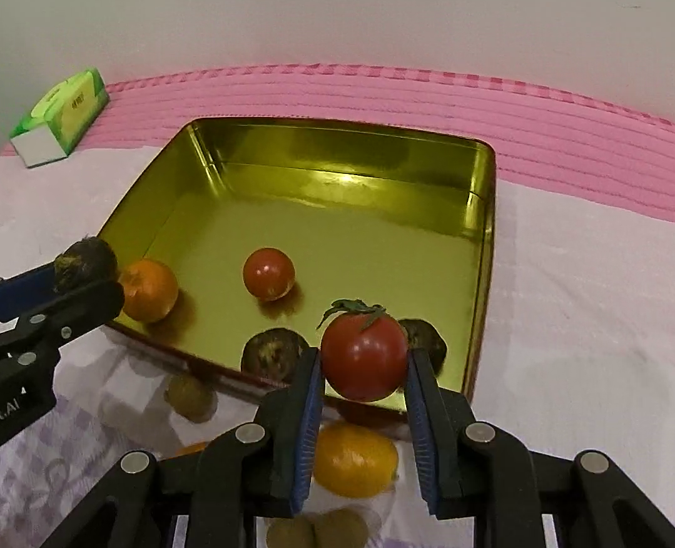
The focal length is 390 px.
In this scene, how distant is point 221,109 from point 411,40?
21.4 cm

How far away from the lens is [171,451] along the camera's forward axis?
0.19 m

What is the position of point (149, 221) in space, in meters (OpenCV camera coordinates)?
(-0.143, -0.038, 0.267)

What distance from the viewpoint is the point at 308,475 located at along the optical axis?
3.18 inches

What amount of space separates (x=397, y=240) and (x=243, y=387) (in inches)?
5.25

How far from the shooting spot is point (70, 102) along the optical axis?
37.4 cm

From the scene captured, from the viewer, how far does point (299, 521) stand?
0.487 feet

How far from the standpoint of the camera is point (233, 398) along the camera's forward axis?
20.1cm

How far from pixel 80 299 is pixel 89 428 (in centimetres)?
12.3

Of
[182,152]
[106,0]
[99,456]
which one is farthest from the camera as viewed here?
[106,0]

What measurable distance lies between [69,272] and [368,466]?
15.6cm

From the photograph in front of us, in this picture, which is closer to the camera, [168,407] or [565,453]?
[565,453]

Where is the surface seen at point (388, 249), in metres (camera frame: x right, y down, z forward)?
(0.033, -0.015, 0.244)

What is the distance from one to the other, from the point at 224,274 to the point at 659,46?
45.6 centimetres

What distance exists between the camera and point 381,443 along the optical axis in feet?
0.50

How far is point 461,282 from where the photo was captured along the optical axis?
223 mm

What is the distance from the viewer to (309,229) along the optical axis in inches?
10.31

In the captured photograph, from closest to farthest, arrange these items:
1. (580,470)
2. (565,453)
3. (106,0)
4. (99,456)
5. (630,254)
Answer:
(580,470)
(565,453)
(99,456)
(630,254)
(106,0)

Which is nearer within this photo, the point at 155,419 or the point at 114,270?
the point at 114,270

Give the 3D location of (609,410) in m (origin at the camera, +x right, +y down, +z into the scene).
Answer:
(0.148, 0.077, 0.164)

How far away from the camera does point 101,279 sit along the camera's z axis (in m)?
0.15

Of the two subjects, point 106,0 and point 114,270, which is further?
point 106,0

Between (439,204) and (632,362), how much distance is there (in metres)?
0.17
